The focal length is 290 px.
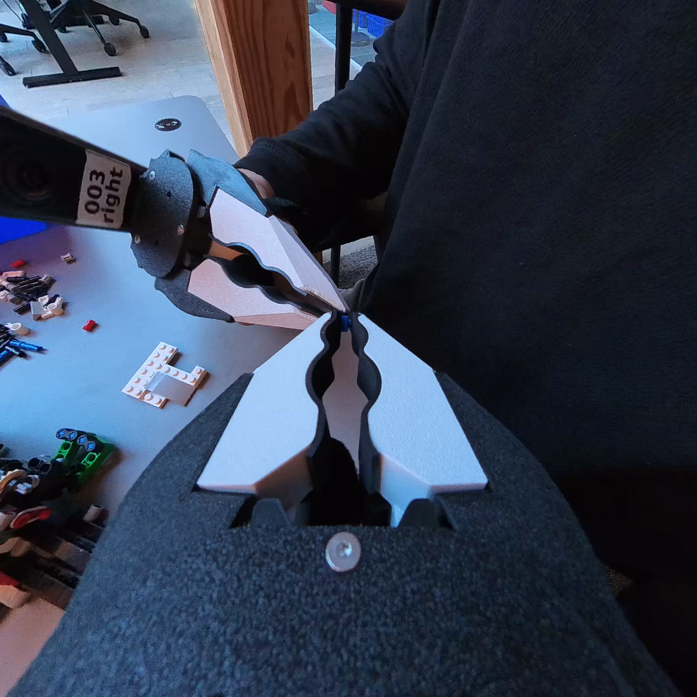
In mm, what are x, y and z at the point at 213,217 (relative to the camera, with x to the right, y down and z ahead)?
(-77, -75, 167)

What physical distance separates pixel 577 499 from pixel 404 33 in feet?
1.296

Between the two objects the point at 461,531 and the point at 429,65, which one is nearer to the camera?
the point at 461,531

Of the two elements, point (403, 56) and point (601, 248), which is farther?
point (403, 56)

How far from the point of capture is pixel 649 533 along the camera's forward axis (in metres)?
0.171

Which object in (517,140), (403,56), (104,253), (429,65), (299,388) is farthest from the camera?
(104,253)

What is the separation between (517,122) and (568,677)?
210 millimetres

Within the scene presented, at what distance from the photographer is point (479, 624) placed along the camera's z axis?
0.138 ft

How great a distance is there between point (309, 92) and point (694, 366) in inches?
32.92

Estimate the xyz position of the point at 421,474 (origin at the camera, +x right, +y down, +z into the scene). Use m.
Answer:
(0.016, 0.028, 0.066)

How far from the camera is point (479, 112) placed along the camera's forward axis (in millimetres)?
171

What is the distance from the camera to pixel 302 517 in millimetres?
198

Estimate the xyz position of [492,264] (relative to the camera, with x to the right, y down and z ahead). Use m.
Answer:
(0.092, -0.054, 0.188)

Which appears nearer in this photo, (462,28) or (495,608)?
(495,608)

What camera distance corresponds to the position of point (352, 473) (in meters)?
0.213

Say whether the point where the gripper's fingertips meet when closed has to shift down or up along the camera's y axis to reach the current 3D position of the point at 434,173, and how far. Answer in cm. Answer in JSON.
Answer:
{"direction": "up", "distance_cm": 11.1}

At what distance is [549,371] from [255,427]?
0.579 ft

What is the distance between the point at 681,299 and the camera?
0.119 meters

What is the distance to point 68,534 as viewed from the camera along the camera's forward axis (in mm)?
179

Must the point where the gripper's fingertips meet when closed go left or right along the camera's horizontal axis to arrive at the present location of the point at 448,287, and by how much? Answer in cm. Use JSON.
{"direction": "right", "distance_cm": 7.8}

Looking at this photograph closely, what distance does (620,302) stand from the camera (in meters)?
0.137

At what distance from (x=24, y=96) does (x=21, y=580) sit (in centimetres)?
294.3

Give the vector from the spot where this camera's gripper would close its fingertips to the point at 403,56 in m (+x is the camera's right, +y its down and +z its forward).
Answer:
(0.049, -0.247, 0.109)

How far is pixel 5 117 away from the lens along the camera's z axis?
0.383 feet

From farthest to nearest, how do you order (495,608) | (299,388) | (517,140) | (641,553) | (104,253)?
(104,253) → (641,553) → (517,140) → (299,388) → (495,608)

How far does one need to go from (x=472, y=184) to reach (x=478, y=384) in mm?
141

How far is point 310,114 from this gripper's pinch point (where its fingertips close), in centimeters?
26.1
